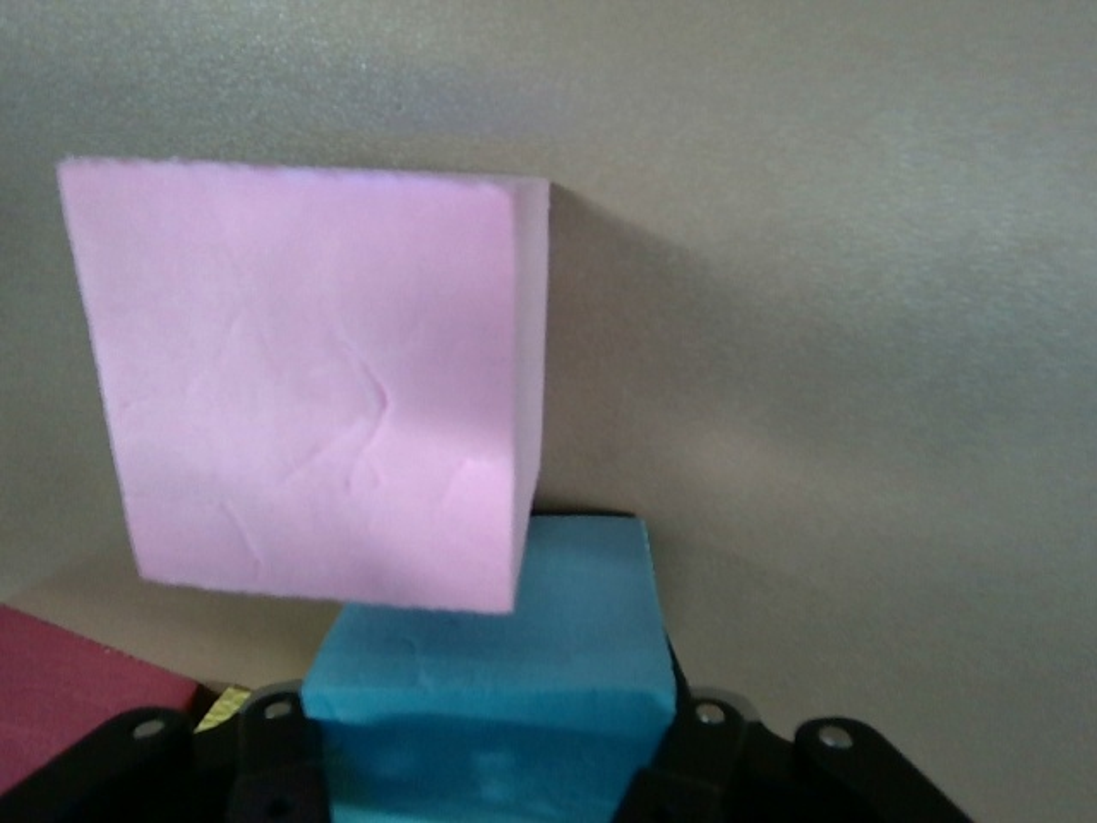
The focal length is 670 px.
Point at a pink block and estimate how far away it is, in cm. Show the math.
Pixel: (317, 378)
Endpoints: (285, 595), (306, 168)
Size in pixels = √((306 - 285)² + (595 - 168)²) = 428 px
Physical size ≈ 6.2 cm
Depth = focal length × physical size / size in pixels = 670 × 6.2 / 428 = 9.7 cm
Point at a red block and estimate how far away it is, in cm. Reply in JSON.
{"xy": [69, 696], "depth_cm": 16.9}
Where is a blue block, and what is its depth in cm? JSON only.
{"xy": [497, 652], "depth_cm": 11.6}
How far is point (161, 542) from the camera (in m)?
0.10
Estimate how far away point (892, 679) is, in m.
0.17
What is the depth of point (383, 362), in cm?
8.9
